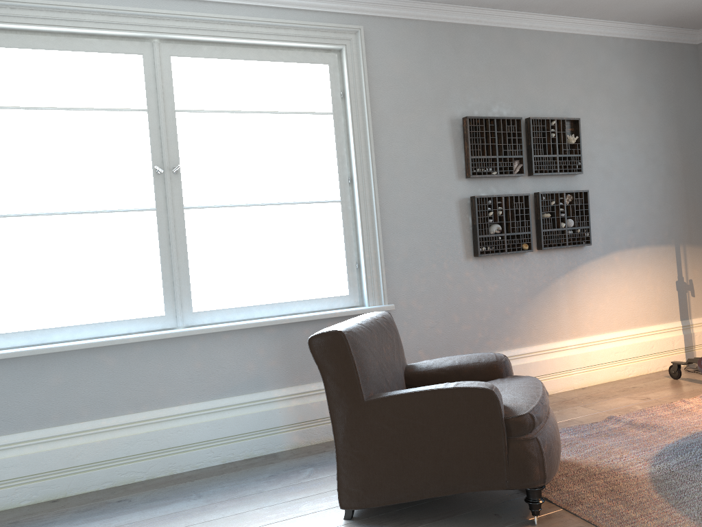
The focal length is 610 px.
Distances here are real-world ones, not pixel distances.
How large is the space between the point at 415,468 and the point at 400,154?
2.21m

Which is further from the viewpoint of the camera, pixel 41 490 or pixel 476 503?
pixel 41 490

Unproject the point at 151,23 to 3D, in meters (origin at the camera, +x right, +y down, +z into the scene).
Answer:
(-1.11, -1.31, 3.39)

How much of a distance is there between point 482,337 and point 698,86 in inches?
119

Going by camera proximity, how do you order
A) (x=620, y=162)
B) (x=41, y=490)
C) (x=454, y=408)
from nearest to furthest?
(x=454, y=408) < (x=41, y=490) < (x=620, y=162)

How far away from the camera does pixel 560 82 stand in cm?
456

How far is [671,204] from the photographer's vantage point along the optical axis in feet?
16.3

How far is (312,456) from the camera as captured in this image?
11.2ft

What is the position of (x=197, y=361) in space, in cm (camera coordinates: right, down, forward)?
(-86, 58, 343)

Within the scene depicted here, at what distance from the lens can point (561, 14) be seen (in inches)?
175

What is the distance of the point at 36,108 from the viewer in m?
3.19

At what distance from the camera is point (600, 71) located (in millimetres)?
4719

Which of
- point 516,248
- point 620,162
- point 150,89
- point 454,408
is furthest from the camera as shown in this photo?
point 620,162

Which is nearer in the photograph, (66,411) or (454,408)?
(454,408)

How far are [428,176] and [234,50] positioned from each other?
4.83 feet

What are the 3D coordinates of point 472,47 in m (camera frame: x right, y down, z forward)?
(0.85, -1.49, 4.26)

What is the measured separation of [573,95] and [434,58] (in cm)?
121

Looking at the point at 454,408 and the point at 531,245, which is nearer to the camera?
the point at 454,408

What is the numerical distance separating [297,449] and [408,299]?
3.84 ft

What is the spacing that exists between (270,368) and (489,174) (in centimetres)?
200

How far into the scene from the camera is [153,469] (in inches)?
129

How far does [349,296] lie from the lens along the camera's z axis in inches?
152

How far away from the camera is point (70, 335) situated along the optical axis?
10.5 feet
